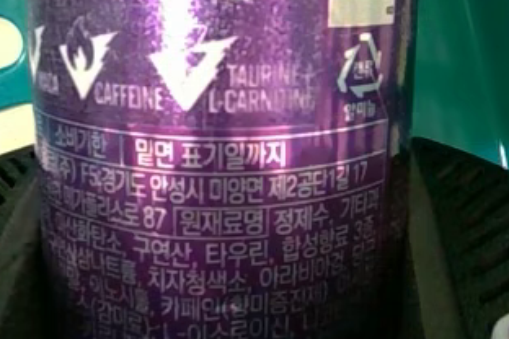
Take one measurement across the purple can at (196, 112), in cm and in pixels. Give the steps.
Physical size: about 5.3 cm
Opposite edges: (36, 112), (408, 112)
Size in the image = 408 - 36 = 372 px
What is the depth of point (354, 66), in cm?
8.3
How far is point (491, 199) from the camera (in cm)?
9.9
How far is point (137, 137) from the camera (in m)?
0.079
